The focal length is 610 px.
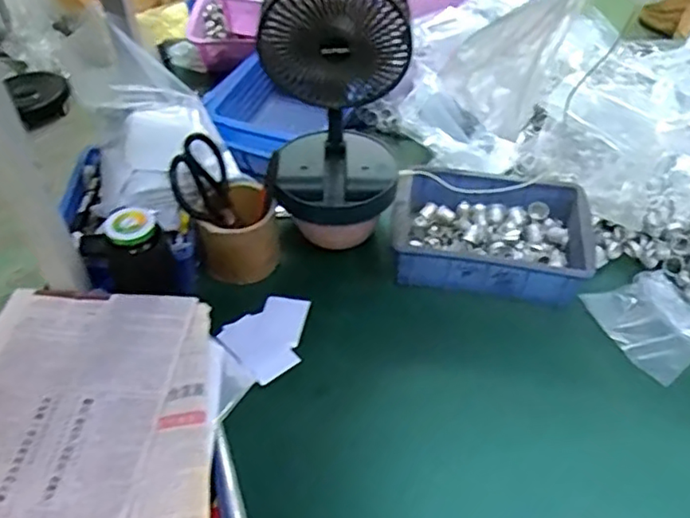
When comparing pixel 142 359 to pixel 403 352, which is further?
pixel 403 352

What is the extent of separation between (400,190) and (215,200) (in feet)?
0.785

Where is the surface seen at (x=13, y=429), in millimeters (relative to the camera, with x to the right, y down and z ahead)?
(-299, 154, 548)

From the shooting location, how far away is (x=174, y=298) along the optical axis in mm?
637

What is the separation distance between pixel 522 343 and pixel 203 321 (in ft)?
1.254

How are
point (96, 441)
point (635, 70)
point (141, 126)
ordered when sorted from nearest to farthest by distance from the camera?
point (96, 441)
point (141, 126)
point (635, 70)

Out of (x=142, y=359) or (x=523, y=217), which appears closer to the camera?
(x=142, y=359)

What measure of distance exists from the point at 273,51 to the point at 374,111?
1.355 feet

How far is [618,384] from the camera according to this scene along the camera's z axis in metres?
0.694

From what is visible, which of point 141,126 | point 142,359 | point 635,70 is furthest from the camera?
point 635,70

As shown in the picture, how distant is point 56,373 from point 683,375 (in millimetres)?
669

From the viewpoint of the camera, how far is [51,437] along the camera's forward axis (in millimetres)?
539

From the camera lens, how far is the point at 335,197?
0.785 m

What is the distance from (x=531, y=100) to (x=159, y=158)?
482 millimetres

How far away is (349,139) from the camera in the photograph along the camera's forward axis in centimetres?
81.1

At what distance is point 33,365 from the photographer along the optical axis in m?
0.590

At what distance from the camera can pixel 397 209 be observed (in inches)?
30.86

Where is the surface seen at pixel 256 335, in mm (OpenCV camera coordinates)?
(-107, 93, 734)

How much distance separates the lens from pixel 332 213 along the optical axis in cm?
76.5

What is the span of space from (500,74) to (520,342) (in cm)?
37.5

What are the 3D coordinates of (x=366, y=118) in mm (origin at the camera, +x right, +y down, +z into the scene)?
(36, -241, 1041)

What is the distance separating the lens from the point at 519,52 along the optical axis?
468 mm

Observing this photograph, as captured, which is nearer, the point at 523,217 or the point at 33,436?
the point at 33,436
